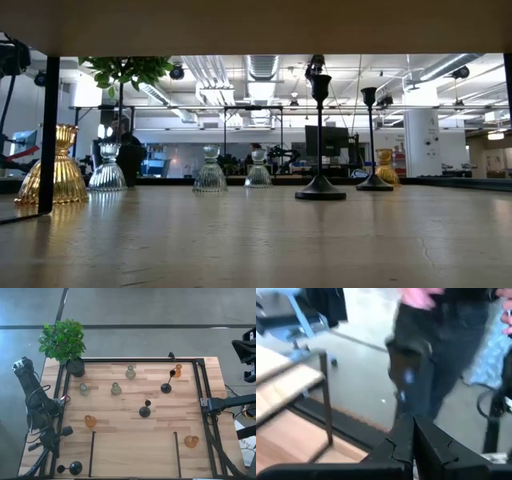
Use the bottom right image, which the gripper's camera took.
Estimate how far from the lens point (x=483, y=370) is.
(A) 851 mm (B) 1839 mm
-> B
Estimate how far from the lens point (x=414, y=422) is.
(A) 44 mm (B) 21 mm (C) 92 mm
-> C
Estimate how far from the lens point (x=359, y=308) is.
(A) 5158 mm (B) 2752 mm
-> B
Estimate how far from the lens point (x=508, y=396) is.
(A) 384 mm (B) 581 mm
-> A
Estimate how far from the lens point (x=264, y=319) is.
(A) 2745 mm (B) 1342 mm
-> B
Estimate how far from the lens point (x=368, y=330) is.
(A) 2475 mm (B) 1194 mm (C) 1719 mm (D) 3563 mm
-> A
